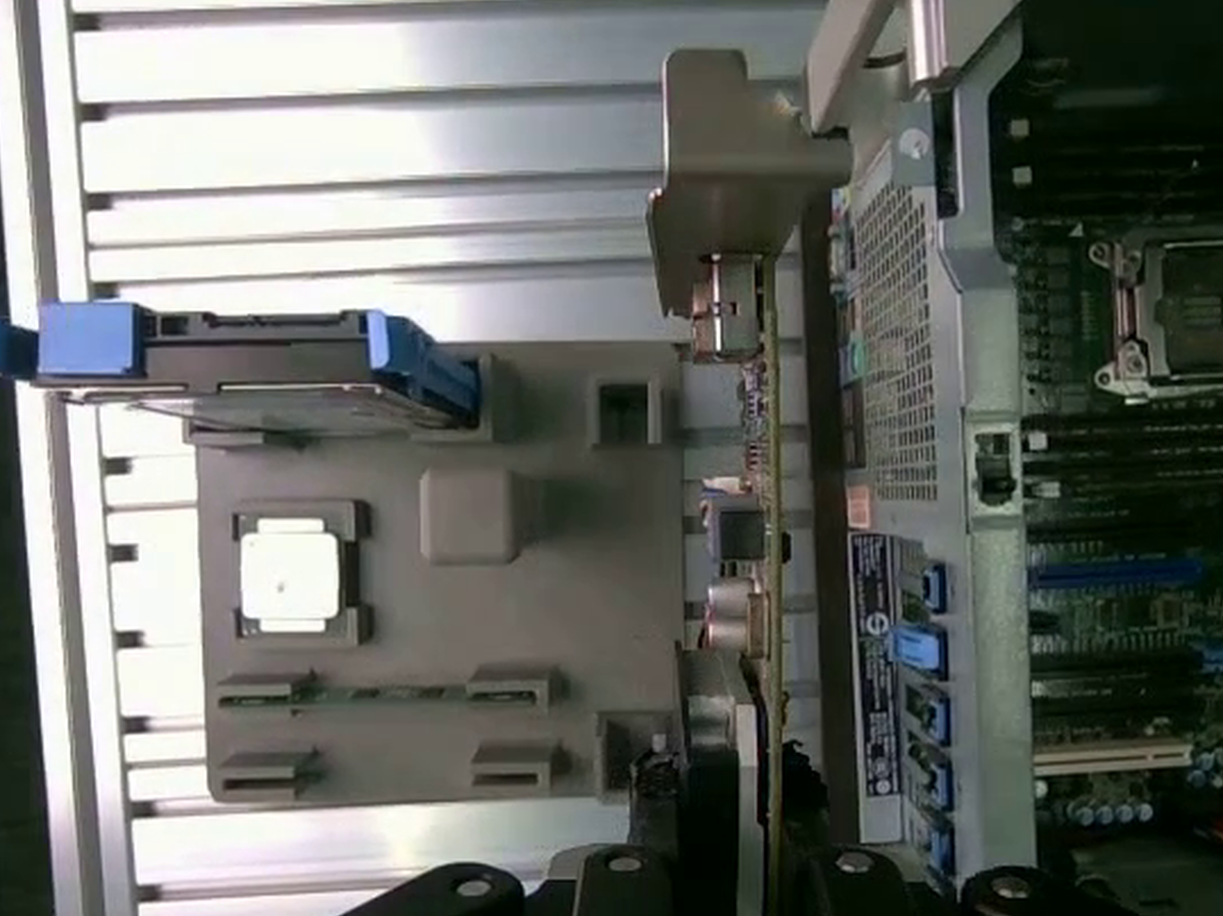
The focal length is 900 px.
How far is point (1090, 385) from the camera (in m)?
0.40
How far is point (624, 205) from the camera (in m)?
0.41
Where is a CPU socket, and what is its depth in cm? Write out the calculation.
Pixel: (1208, 298)
Edge pixels: (1199, 225), (1207, 393)
Apparent size = √((1207 - 1199)² + (393 - 225)²) = 168 px
Actual size ≈ 7.5 cm
Depth = focal length × actual size / apparent size = 900 × 7.5 / 168 = 40.2 cm
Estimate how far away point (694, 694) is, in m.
0.14
